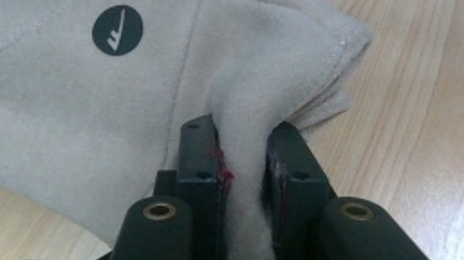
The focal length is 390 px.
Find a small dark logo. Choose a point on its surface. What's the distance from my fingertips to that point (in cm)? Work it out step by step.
Where the fingertips would meet: at (232, 163), depth: about 11.4 cm
Small dark logo: at (118, 29), depth: about 13.2 cm
Ahead = object depth - fingertip depth = 13.2 - 11.4 = 1.8 cm
Right of the fingertips: about -3.7 cm
Down from the fingertips: about -4.4 cm
Straight-line distance = sqrt(ahead^2 + right^2 + down^2) = sqrt(1.8^2 + (-3.7)^2 + (-4.4)^2) = 6.0 cm
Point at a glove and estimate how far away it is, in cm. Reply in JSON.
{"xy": [62, 38], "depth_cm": 13.6}
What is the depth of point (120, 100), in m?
0.132
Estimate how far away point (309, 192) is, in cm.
7.6
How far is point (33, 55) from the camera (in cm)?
13.7
